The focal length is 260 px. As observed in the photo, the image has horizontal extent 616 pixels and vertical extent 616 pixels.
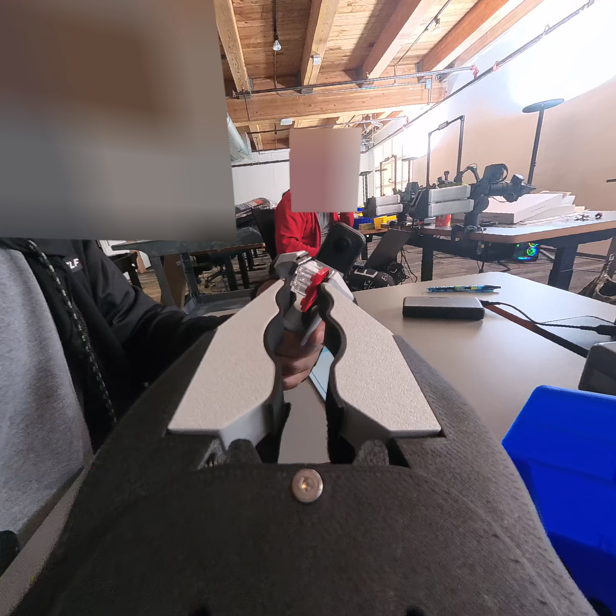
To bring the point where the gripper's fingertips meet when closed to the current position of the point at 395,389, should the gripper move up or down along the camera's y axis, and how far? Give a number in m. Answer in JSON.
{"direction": "down", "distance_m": 0.038}

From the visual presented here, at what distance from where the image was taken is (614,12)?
2.636 m

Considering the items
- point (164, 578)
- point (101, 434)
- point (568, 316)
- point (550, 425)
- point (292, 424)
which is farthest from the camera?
point (568, 316)

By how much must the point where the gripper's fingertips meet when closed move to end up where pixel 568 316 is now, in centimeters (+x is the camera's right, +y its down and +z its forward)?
(42.1, 2.8, 26.3)

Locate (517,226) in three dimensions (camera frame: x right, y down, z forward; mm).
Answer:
(964, -376, 1186)

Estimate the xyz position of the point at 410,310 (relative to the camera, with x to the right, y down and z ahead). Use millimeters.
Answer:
(189, 4, 475)

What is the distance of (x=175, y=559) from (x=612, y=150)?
4.638 m

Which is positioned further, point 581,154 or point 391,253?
point 581,154

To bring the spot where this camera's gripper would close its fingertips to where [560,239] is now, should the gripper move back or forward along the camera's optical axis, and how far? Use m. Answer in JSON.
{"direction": "forward", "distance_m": 0.909}

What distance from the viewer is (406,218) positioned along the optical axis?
178.5 centimetres

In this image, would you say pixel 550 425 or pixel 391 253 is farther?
pixel 391 253

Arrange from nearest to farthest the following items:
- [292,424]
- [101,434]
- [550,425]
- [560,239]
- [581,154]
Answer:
[550,425], [292,424], [101,434], [560,239], [581,154]

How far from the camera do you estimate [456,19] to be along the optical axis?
3817 millimetres

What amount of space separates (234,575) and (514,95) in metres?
5.605

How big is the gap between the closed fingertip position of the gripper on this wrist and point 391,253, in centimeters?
134.7

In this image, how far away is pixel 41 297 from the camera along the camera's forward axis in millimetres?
252

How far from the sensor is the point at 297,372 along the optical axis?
9.89 inches

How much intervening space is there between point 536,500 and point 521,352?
252 mm

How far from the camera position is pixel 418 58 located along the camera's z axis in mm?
4693

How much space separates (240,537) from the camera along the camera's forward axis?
44mm

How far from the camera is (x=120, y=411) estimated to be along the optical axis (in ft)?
1.113

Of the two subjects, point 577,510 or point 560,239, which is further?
point 560,239

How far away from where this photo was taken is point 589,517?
155 millimetres

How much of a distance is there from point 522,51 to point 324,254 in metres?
5.395

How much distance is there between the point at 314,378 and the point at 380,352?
26.7 cm

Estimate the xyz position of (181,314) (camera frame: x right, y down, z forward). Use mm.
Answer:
(-196, 10, 401)
